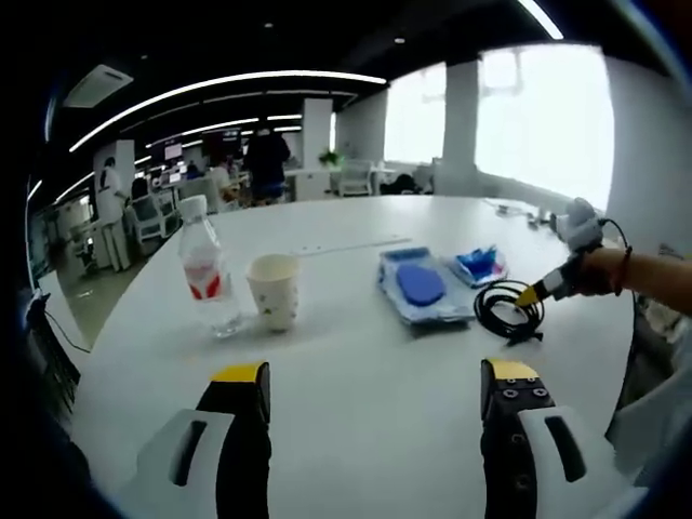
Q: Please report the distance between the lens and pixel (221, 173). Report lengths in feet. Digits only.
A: 6.5
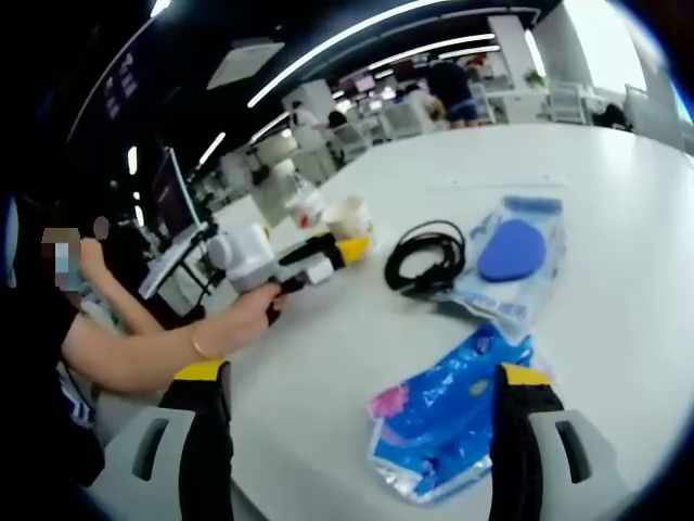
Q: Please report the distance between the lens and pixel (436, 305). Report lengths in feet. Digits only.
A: 0.8
